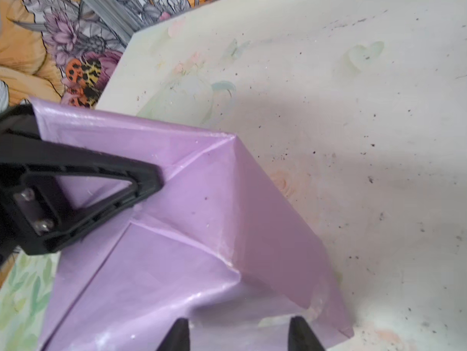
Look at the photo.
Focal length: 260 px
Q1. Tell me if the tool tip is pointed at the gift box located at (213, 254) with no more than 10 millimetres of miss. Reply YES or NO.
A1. NO.

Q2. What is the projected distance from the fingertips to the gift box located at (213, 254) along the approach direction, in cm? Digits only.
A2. 1.7

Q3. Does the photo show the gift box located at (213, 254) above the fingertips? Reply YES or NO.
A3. YES.

